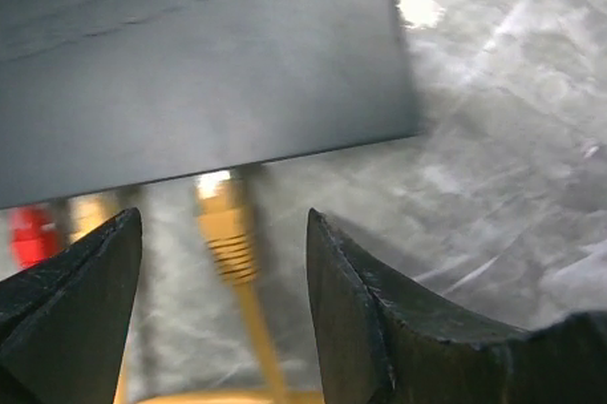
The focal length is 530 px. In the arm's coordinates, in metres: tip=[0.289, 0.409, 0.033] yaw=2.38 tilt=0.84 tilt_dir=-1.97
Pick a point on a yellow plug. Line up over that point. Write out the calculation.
Yellow plug: pixel (230, 225)
Where the gripper would land: (221, 224)
Error right in the image: about 0.003 m
Error up in the image: about 0.000 m
Image right, in the arm's axes = (cos(yaw), sin(yaw)) = (cos(2.38), sin(2.38)) = (-0.724, 0.690)
Image up, in the arm's axes = (-sin(yaw), cos(yaw)) = (-0.690, -0.724)
Move = error right * image right + error up * image up = 0.003 * (-0.724, 0.690) + 0.000 * (-0.690, -0.724) = (-0.002, 0.002) m
Target = tip + move = (0.289, 0.409) + (-0.002, 0.002) = (0.287, 0.411) m
Distance to move = sqrt((-0.002)^2 + 0.002^2) = 0.003 m
Lined up to begin with (within 0.02 m)? 0.003 < 0.02, so yes
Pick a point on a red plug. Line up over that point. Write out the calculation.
Red plug: pixel (29, 234)
Where the gripper would land: (221, 224)
Error right in the image: about -0.071 m
Error up in the image: about -0.010 m
Image right, in the arm's axes = (cos(yaw), sin(yaw)) = (cos(2.38), sin(2.38)) = (-0.724, 0.690)
Image up, in the arm's axes = (-sin(yaw), cos(yaw)) = (-0.690, -0.724)
Move = error right * image right + error up * image up = -0.071 * (-0.724, 0.690) + (-0.010) * (-0.690, -0.724) = (0.058, -0.042) m
Target = tip + move = (0.289, 0.409) + (0.058, -0.042) = (0.347, 0.367) m
Distance to move = sqrt(0.058^2 + (-0.042)^2) = 0.072 m
Lined up to begin with (within 0.02 m)? 0.072 >= 0.02, so no
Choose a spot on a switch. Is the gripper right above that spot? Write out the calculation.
Switch: pixel (137, 16)
Where the gripper would land: (221, 224)
Error right in the image: about -0.021 m
Error up in the image: about 0.058 m
Image right, in the arm's axes = (cos(yaw), sin(yaw)) = (cos(2.38), sin(2.38)) = (-0.724, 0.690)
Image up, in the arm's axes = (-sin(yaw), cos(yaw)) = (-0.690, -0.724)
Move = error right * image right + error up * image up = -0.021 * (-0.724, 0.690) + 0.058 * (-0.690, -0.724) = (-0.025, -0.056) m
Target = tip + move = (0.289, 0.409) + (-0.025, -0.056) = (0.264, 0.353) m
Distance to move = sqrt((-0.025)^2 + (-0.056)^2) = 0.061 m
Lined up (within 0.02 m)? 0.061 >= 0.02, so no
